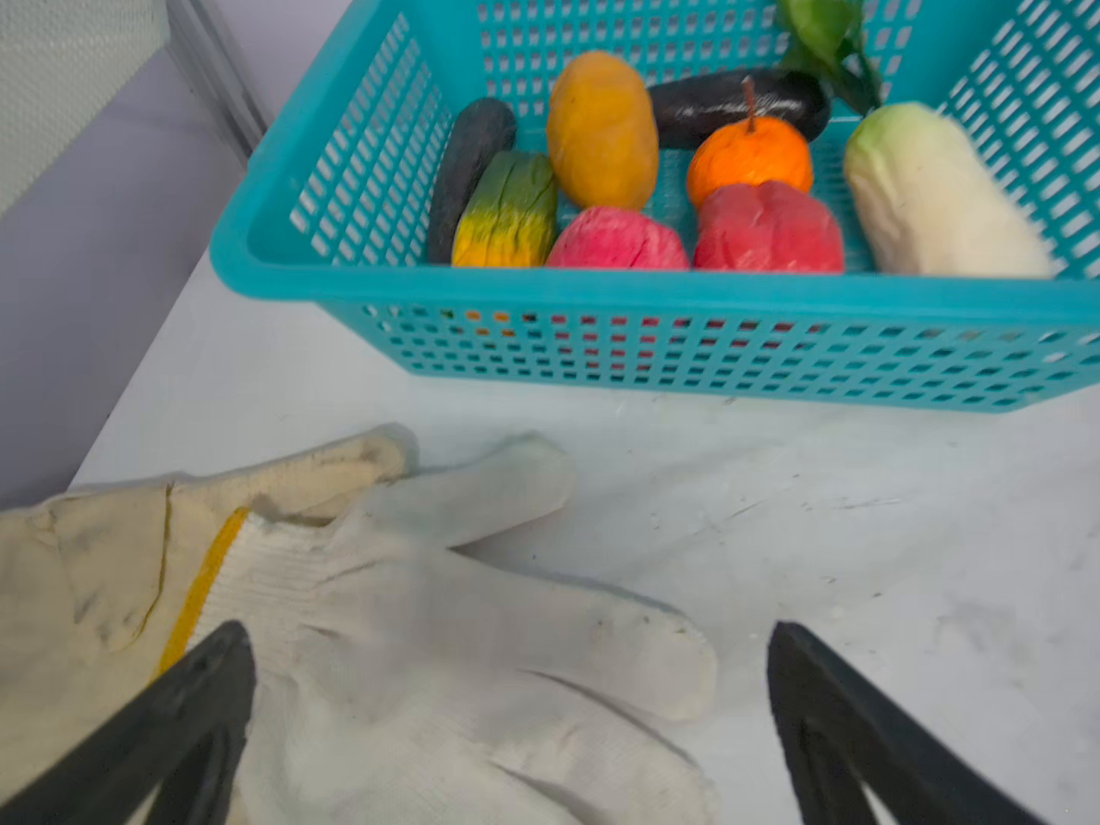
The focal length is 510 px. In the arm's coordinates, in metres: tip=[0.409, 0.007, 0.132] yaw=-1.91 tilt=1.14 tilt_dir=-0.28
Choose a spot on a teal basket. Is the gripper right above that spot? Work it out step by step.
Teal basket: at (667, 301)
Going straight down, the gripper lands at: (556, 721)
Offset right in the picture ≈ 0.045 m
Offset up in the picture ≈ 0.084 m
Picture right, in the arm's axes = (cos(yaw), sin(yaw)) = (cos(-1.91), sin(-1.91)) = (-0.333, -0.943)
Picture up, in the arm's axes = (-sin(yaw), cos(yaw)) = (0.943, -0.333)
Move = offset right · picture right + offset up · picture up = 0.045 · (-0.333, -0.943) + 0.084 · (0.943, -0.333) = (0.064, -0.070) m
New position = tip + move = (0.409, 0.007) + (0.064, -0.070) = (0.473, -0.063) m
Distance to move = √(0.064² + (-0.070)²) = 0.095 m
Lined up (within 0.02 m)? 0.095 ≥ 0.02, so no
